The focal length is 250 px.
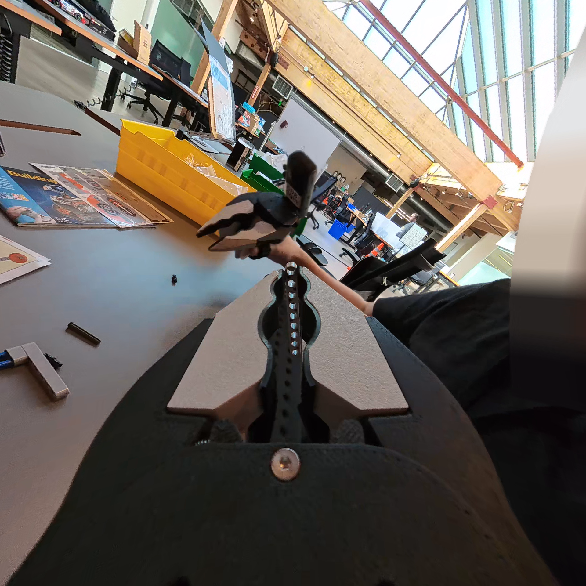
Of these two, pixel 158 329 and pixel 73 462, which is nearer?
pixel 73 462

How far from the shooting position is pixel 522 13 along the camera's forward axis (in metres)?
4.101

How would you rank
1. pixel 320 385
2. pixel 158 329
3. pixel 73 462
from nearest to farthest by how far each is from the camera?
pixel 320 385 < pixel 73 462 < pixel 158 329

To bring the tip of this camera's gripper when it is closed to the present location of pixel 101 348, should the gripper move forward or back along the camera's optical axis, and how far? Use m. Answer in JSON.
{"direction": "forward", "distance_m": 0.082}

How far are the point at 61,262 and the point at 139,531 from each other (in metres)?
0.344

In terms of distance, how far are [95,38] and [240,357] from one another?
2.838m

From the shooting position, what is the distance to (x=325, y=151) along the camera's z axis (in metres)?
3.612

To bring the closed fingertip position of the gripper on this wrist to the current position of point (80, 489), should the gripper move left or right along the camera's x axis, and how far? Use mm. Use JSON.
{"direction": "left", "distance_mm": 43}

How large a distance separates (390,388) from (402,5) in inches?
313.99

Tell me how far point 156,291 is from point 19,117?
1.537 feet

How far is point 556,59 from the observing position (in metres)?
4.133

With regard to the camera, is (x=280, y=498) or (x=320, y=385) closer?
(x=280, y=498)

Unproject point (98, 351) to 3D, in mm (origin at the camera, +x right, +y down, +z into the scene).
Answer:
(-183, 55, 231)

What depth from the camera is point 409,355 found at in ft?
0.260

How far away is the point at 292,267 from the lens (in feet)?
0.465

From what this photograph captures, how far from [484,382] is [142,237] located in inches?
20.31

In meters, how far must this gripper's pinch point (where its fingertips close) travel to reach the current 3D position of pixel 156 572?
0.130

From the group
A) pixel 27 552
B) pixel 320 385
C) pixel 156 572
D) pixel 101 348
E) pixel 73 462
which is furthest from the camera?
pixel 101 348

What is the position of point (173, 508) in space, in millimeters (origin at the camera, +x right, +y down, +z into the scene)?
(-22, 39, 45)

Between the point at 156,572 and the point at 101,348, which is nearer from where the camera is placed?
the point at 156,572

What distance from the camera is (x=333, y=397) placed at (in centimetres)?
6.7

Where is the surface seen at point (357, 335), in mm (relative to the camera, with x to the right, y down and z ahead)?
(23, 15, 87)

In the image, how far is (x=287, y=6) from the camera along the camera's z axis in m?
4.777

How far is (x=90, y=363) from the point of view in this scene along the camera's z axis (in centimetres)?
22.0

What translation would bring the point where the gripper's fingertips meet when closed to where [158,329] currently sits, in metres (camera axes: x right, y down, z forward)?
(-0.158, 0.057, 0.136)

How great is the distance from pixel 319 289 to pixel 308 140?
410.9cm

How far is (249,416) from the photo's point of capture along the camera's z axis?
72 millimetres
